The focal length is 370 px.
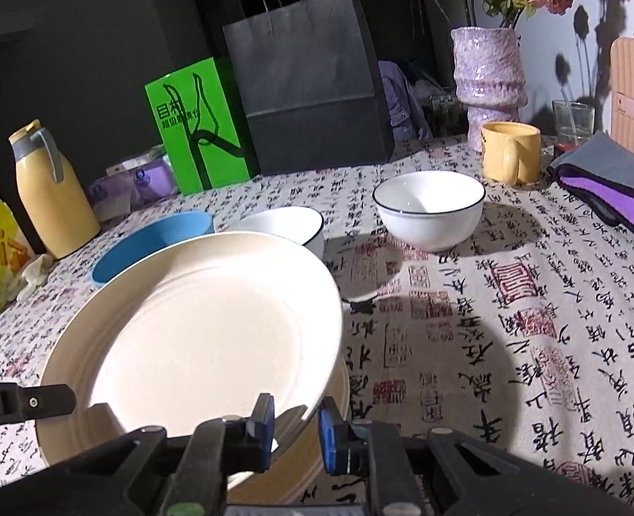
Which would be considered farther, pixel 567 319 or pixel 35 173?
pixel 35 173

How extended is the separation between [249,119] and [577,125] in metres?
0.646

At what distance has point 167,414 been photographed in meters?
0.164

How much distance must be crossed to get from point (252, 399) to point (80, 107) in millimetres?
3482

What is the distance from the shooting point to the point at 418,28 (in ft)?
8.709

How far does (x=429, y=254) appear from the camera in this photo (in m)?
0.375

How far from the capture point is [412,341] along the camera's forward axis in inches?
10.77

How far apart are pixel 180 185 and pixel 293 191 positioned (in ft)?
1.035

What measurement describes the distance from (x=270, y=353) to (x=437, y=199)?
30.4 centimetres

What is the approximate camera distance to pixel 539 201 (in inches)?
17.21

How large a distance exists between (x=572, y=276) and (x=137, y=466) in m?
0.374

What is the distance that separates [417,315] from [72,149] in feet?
11.564

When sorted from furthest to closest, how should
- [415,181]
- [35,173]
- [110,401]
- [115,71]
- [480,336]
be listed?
[115,71] > [35,173] > [415,181] > [480,336] > [110,401]

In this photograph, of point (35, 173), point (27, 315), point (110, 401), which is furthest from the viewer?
point (35, 173)

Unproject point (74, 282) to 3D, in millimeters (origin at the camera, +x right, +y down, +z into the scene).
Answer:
(-423, 28, 545)

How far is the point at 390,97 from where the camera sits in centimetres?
120.4

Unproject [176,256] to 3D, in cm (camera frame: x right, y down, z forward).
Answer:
(-9.7, -0.3, 24.3)

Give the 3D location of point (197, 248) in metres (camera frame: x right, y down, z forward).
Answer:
(-0.081, -0.008, 0.243)

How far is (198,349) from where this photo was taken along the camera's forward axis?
0.638ft

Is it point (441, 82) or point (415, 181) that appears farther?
point (441, 82)

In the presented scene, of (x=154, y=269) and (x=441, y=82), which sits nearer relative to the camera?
(x=154, y=269)

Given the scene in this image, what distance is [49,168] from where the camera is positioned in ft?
2.038

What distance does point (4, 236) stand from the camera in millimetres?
607
